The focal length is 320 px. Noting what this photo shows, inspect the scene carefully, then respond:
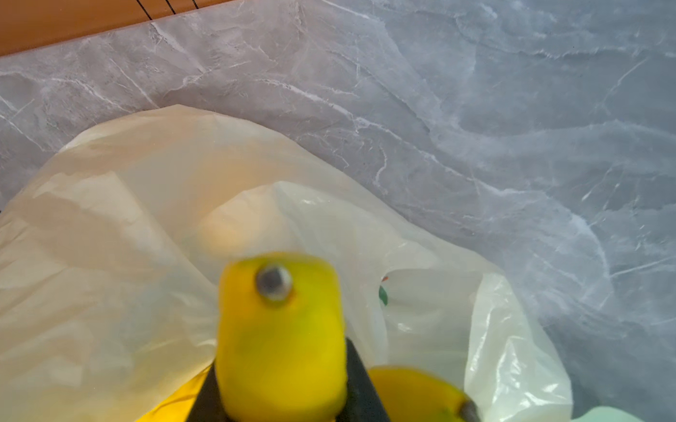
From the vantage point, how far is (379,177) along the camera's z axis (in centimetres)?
34.0

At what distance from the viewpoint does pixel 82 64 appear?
0.385m

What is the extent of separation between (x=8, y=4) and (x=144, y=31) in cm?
17.9

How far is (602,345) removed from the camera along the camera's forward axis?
0.998ft

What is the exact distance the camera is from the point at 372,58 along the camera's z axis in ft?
1.216

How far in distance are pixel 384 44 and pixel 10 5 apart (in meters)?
0.496

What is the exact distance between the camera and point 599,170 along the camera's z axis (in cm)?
33.5

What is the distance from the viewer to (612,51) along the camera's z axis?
1.190ft

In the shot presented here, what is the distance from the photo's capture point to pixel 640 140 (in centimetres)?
34.0

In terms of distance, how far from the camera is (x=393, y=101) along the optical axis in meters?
0.358

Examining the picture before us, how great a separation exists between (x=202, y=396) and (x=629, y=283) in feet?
1.189

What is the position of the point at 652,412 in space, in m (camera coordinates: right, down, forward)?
(0.228, 0.136, 0.294)

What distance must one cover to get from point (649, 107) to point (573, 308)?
202 millimetres

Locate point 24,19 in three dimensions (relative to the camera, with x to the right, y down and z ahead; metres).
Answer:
(-0.441, -0.251, 0.376)

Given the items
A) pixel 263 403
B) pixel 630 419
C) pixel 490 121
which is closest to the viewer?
pixel 263 403

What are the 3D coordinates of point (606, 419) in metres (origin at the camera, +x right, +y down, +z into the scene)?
(0.160, 0.116, 0.238)

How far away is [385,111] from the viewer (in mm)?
355

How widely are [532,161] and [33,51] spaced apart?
651 mm

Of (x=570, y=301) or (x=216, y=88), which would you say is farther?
(x=216, y=88)

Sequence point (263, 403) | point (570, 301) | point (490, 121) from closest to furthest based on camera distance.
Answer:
point (263, 403) < point (570, 301) < point (490, 121)

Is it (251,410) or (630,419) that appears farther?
(630,419)

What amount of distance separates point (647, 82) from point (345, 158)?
30.3 cm

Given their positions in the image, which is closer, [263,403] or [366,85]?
[263,403]
